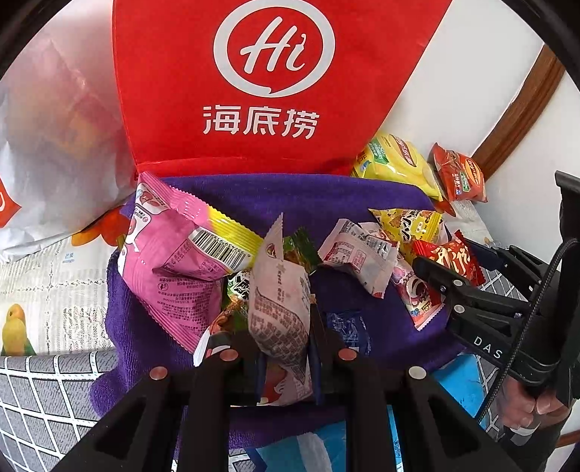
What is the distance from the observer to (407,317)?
0.193 metres

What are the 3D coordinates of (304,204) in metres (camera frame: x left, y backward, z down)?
(-0.014, -0.234, -0.032)

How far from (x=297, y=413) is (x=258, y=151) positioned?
20.4 centimetres

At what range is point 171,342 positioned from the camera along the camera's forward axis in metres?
0.131

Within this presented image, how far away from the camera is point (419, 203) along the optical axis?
26.9 cm

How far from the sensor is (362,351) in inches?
5.89

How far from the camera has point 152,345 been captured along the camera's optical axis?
117mm

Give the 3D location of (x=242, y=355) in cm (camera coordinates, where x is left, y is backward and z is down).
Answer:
(1.8, -7.8, 4.5)

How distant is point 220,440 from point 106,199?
0.229 m

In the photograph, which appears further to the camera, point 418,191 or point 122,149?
point 418,191

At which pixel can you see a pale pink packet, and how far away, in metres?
(281, 303), 0.084 metres

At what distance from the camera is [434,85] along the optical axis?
0.263m

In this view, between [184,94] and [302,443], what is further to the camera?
[184,94]

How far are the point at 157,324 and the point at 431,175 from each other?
0.408 metres

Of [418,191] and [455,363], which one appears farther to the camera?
[418,191]

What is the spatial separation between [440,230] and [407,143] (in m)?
0.195

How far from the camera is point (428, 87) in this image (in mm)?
266

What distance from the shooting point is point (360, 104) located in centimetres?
16.8

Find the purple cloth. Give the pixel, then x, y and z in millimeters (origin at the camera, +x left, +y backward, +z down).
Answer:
(291, 198), at (-1, -229, -38)
